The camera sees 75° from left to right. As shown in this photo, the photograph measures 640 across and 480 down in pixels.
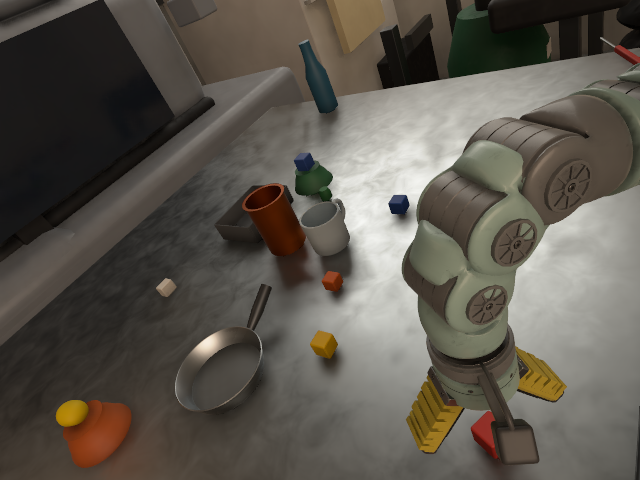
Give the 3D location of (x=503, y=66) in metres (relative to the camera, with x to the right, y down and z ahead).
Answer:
(0.779, -0.736, 1.764)

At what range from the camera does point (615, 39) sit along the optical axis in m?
2.815

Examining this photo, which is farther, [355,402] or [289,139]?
[289,139]

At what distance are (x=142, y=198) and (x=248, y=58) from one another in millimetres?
1718

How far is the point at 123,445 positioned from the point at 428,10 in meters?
3.569

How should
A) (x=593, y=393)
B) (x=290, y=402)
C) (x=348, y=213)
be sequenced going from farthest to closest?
1. (x=348, y=213)
2. (x=290, y=402)
3. (x=593, y=393)

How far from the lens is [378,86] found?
10.301 ft

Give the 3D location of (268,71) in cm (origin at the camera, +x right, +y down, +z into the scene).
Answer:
(-26.7, -87.4, 215.5)

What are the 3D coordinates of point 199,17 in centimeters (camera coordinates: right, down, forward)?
(-52.1, -96.2, 179.8)

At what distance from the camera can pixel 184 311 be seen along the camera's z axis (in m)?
0.899

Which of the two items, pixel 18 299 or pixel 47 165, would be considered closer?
pixel 18 299

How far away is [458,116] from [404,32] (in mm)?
2787

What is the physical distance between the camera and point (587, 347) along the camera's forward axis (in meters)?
0.523

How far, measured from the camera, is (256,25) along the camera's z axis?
2644mm

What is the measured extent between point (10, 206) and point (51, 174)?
0.167 m

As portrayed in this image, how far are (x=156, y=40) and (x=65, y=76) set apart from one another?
47.5cm

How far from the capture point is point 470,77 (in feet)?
4.164

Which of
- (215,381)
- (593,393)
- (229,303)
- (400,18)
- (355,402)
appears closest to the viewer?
(593,393)

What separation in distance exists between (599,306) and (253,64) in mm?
2784

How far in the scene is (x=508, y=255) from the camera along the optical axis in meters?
0.264

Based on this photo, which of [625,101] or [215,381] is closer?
[625,101]

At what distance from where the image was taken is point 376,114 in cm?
132.0

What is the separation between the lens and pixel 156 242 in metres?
1.207
